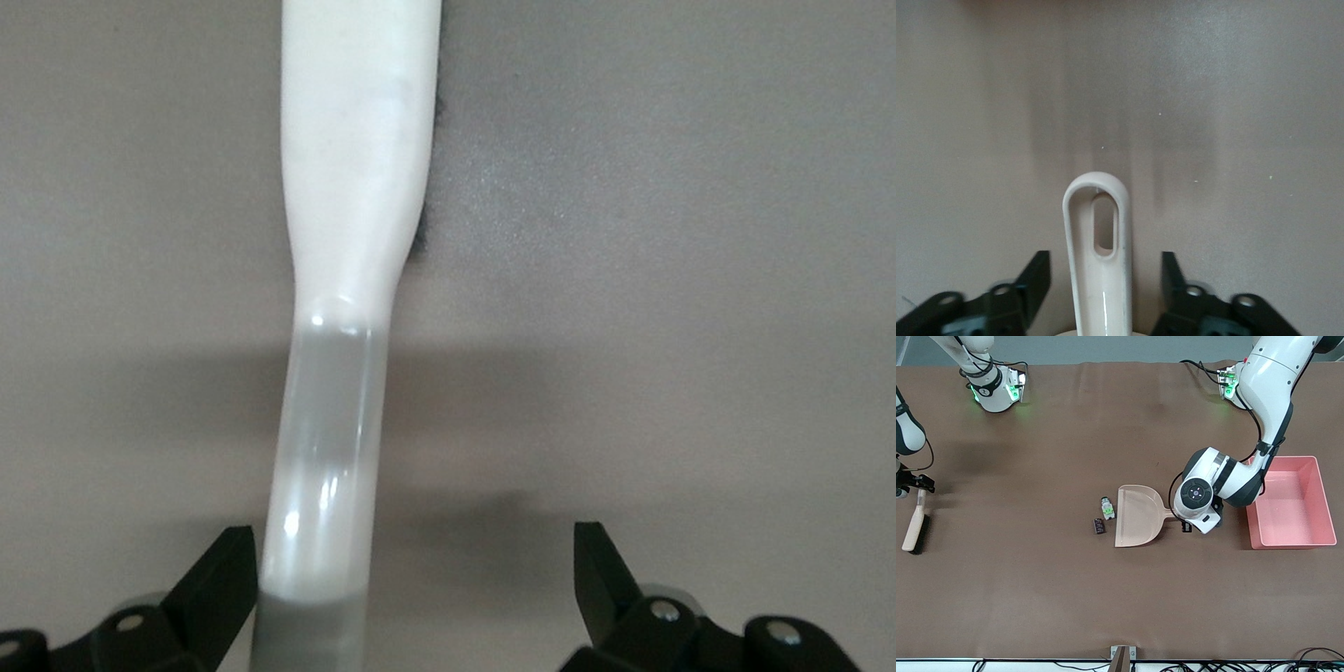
quick check: the brush handle near (342,351) left or right of the tool tip
Left
Looking at this photo, what's the depth of the brush handle near (342,351)? A rough figure will do.
13 cm
